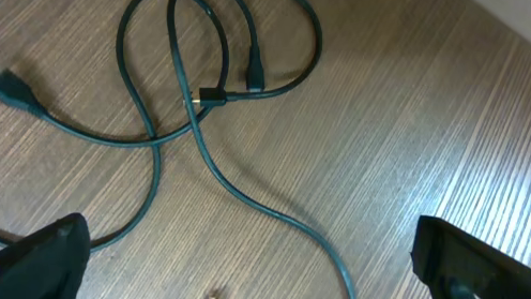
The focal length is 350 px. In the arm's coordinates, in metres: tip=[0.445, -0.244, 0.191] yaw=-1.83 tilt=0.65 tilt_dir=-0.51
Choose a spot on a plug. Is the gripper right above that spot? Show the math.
Plug: at (4, 84)
Spot straight below the gripper: (211, 193)
Error right in the image ≈ -0.162 m
Error up in the image ≈ 0.081 m
Image right, in the arm's axes = (cos(yaw), sin(yaw)) = (cos(-1.83), sin(-1.83)) = (-0.256, -0.967)
Image up, in the arm's axes = (-sin(yaw), cos(yaw)) = (0.967, -0.256)
Move = error right × image right + error up × image up = -0.162 × (-0.256, -0.967) + 0.081 × (0.967, -0.256) = (0.120, 0.136) m
Target = tip + move = (0.445, -0.244) + (0.120, 0.136) = (0.565, -0.108) m
Distance to move = √(0.120² + 0.136²) = 0.181 m
Lined up (within 0.02 m)? 0.181 ≥ 0.02, so no
